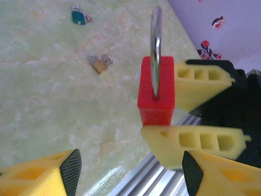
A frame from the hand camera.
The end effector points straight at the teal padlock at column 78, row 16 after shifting twelve centimetres left and six centimetres up.
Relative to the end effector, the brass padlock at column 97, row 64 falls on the left.
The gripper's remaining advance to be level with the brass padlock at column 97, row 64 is twenty-five centimetres.
